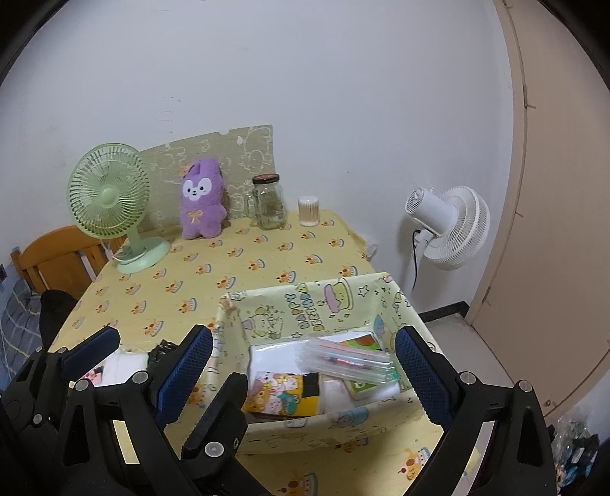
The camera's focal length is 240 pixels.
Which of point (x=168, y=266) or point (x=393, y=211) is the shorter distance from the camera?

point (x=168, y=266)

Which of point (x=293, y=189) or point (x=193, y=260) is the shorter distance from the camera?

point (x=193, y=260)

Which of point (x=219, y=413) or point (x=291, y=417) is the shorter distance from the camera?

point (x=219, y=413)

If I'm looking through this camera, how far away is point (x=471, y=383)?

2.4 inches

